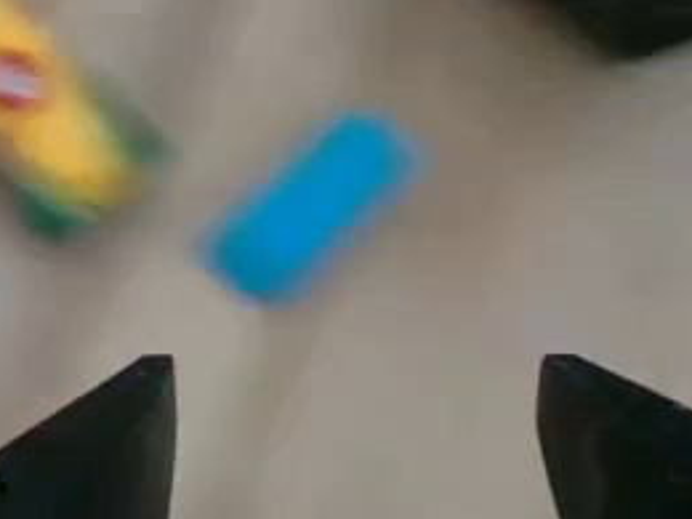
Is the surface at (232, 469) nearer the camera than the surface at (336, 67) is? yep
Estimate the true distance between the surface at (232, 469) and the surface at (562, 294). 4.2 inches
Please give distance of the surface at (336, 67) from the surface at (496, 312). 3.2 inches
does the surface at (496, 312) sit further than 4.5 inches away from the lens yep
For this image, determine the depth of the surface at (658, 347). 9.9 inches
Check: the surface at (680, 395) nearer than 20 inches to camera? yep
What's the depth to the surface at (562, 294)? 9.7 inches
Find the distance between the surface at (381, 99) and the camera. 9.5 inches
